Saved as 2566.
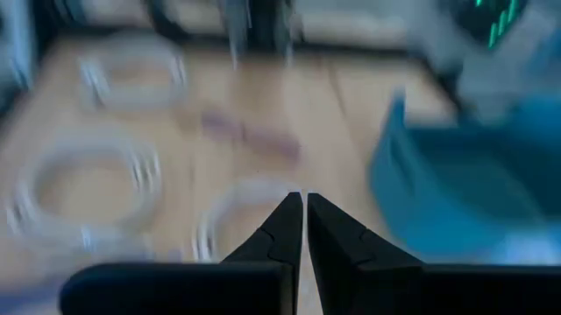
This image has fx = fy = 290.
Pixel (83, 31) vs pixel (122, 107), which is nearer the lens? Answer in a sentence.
The nearer one is pixel (122, 107).
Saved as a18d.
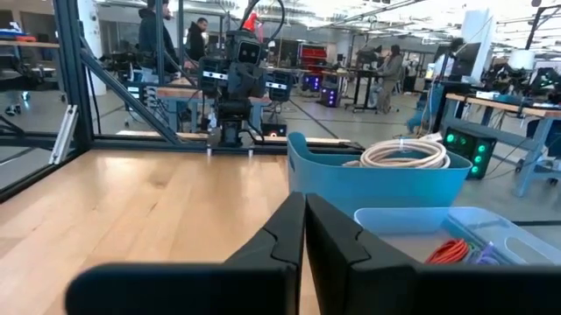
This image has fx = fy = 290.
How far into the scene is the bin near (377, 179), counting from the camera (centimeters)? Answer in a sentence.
I'd say 38.5 cm.
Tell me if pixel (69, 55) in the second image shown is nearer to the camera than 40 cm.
No.
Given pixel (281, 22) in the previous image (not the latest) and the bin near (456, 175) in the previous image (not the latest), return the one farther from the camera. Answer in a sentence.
Pixel (281, 22) in the previous image (not the latest) sits farther back.
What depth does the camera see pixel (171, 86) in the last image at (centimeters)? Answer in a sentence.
I'd say 205.1 cm.
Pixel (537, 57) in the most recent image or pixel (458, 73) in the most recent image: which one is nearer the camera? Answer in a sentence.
Pixel (537, 57) in the most recent image is nearer the lens.
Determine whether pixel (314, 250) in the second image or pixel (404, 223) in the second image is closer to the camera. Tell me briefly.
Pixel (314, 250) in the second image, I think.
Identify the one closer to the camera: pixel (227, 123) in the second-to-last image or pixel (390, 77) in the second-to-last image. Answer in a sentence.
Pixel (227, 123) in the second-to-last image is closer to the camera.
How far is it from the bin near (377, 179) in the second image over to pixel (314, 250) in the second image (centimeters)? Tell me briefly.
~31.9 cm
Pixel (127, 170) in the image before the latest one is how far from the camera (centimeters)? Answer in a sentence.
It's 35.6 cm away.
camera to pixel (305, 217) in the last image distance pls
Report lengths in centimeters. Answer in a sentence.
Pixel (305, 217) in the last image sits about 9.3 cm away.
